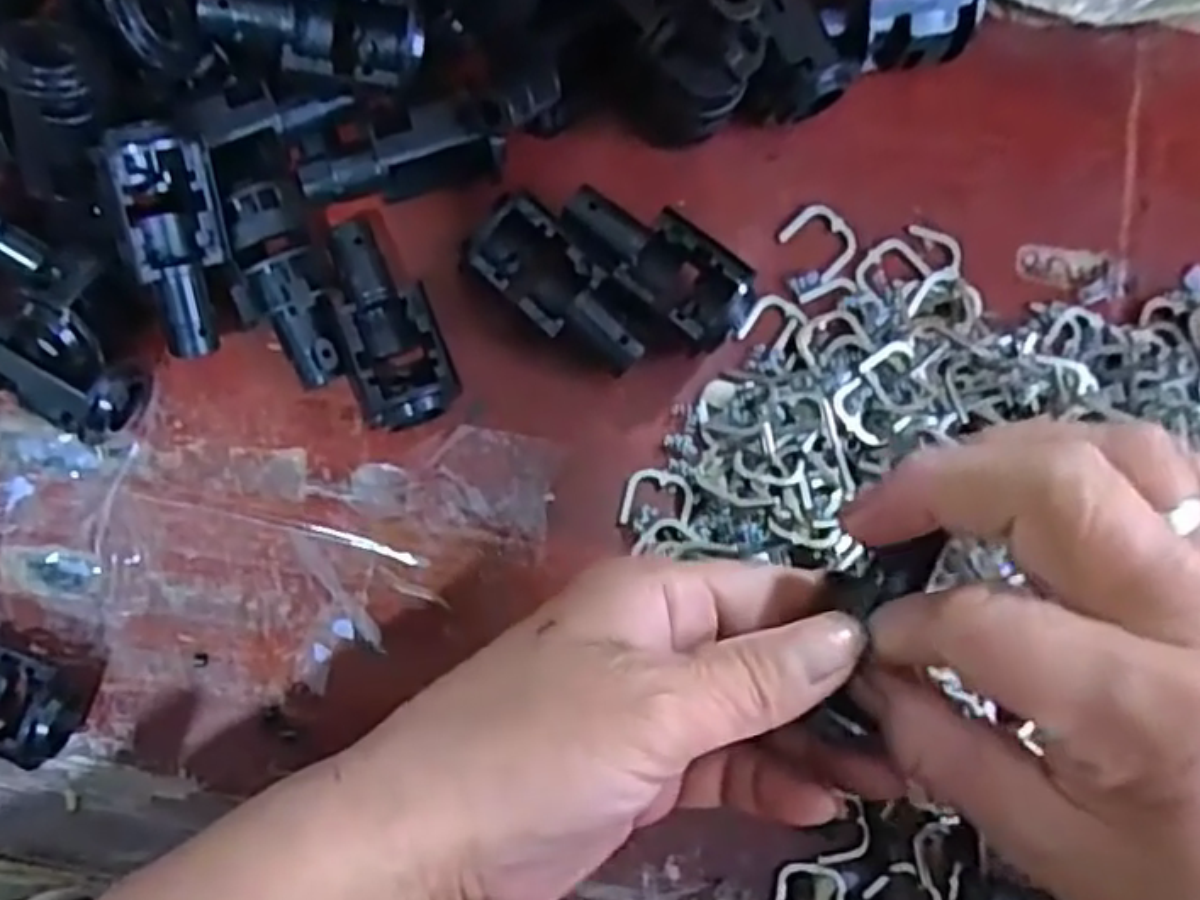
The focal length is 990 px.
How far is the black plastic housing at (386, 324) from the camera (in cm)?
26.0
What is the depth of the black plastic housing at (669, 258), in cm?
26.2
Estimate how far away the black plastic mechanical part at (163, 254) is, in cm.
23.7
